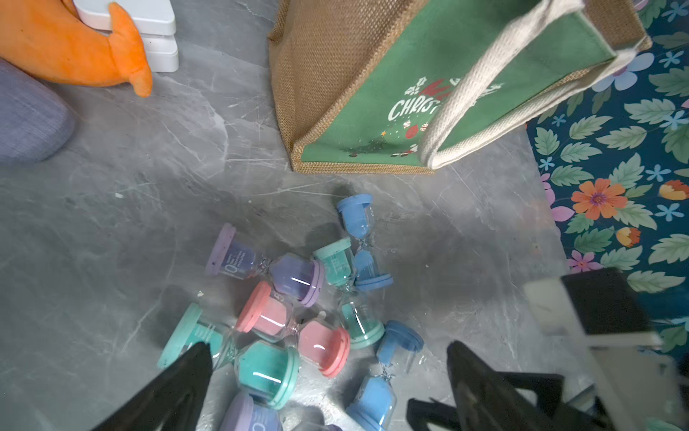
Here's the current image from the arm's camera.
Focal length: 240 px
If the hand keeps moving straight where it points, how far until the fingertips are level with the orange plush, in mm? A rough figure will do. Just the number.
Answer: 141
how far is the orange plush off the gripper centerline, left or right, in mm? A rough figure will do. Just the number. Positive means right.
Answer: -199
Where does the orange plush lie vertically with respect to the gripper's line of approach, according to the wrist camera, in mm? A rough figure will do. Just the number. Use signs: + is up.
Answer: 113
